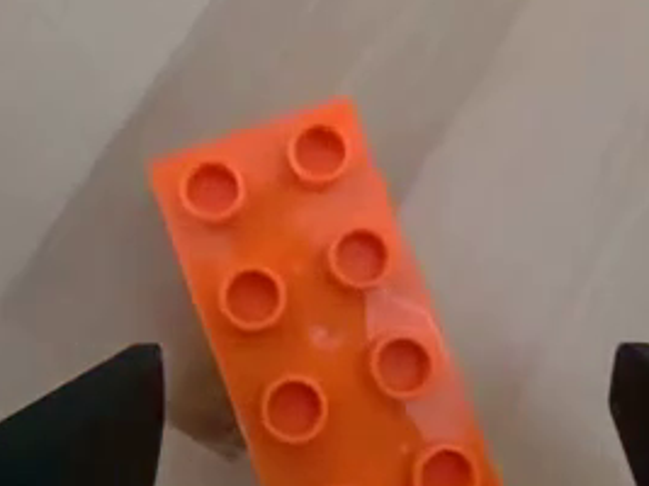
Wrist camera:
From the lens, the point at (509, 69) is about 141mm away.
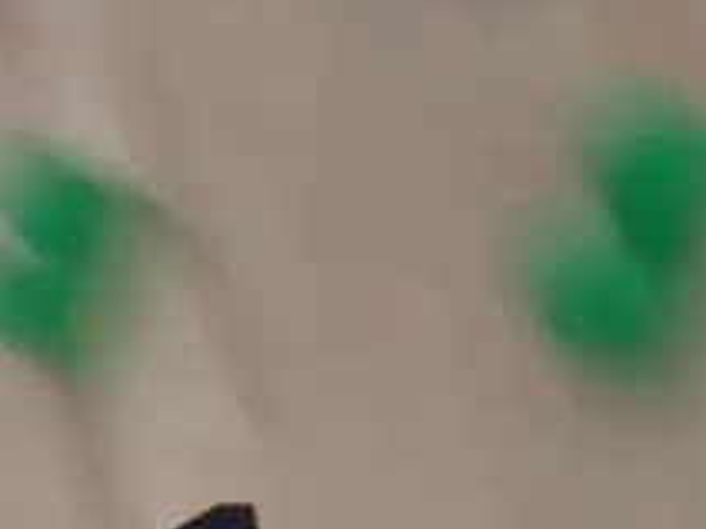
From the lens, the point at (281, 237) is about 344mm away.
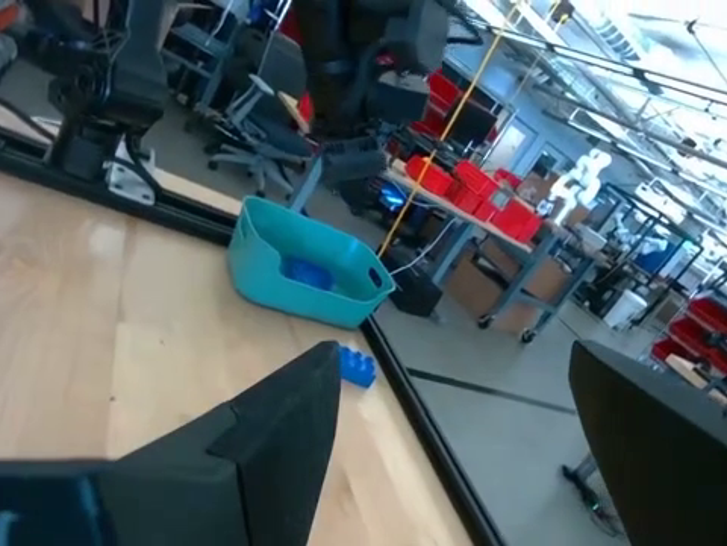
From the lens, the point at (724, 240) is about 4309mm away.
